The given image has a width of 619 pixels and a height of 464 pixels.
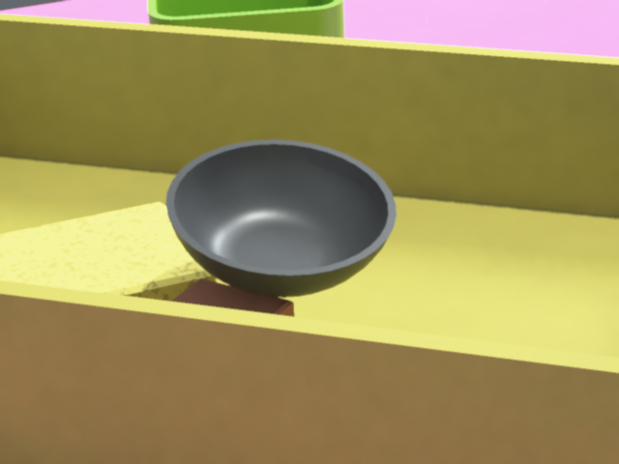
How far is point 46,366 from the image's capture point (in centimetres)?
54.6

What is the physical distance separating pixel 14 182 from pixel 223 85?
116 millimetres

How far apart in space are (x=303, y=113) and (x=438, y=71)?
0.070m

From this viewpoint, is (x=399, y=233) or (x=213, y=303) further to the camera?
(x=399, y=233)

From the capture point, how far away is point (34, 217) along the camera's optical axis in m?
0.758

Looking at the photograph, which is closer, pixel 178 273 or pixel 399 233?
pixel 178 273

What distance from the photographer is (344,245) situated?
2.028 ft

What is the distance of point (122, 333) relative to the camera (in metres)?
0.530

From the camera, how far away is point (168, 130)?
788 mm

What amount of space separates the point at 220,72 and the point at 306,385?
11.08 inches

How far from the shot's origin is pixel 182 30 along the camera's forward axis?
2.514 ft

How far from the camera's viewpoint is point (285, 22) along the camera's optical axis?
822mm

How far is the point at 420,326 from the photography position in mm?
652

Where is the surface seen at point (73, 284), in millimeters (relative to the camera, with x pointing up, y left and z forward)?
(-20, 91, 634)

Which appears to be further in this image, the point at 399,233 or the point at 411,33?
the point at 411,33

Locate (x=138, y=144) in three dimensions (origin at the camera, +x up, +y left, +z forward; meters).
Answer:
(0.043, 0.083, 0.797)

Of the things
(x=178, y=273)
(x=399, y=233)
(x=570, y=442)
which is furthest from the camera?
(x=399, y=233)

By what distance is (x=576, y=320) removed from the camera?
651 millimetres

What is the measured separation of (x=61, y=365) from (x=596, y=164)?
28.7cm

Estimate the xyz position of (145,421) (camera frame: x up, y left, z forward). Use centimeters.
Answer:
(-6.3, 5.4, 54.3)

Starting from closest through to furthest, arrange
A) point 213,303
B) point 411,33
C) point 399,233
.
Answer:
point 213,303 < point 399,233 < point 411,33

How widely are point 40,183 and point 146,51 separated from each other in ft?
0.275

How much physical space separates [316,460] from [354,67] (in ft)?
0.859
